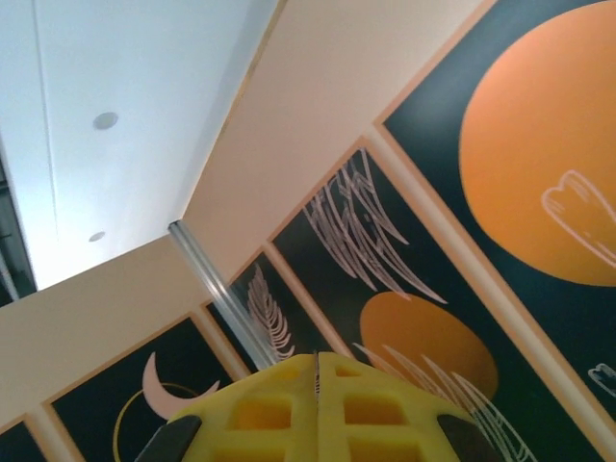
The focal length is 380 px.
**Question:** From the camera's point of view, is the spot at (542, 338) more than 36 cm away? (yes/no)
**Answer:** yes

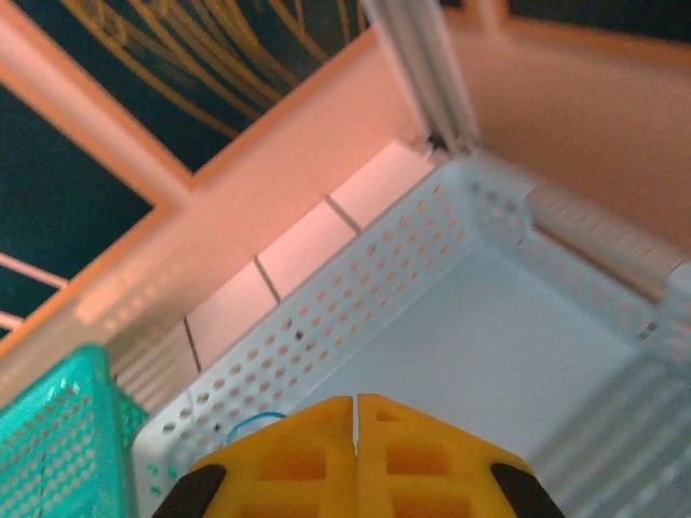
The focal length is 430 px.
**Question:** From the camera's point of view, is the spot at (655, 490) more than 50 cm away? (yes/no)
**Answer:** no

